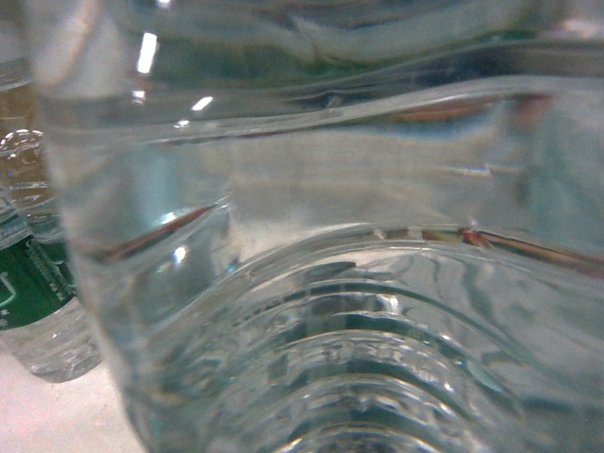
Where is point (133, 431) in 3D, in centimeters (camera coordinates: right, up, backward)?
(-10.7, -12.1, -22.9)

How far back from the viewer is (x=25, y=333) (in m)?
0.239

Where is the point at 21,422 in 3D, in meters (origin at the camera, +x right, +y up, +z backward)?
(-0.196, -0.129, -0.257)

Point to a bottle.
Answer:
(331, 284)

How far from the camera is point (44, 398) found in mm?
269

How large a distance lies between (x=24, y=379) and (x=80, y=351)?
2.48 inches

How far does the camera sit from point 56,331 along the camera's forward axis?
254mm

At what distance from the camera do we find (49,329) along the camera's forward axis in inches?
9.86

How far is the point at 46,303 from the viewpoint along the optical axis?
0.242 meters

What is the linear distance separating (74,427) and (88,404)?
0.016 meters

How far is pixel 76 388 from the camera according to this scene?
0.272 metres

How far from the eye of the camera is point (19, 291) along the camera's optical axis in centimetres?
21.6

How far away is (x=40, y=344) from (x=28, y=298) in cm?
4.2

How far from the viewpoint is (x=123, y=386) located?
0.236 metres
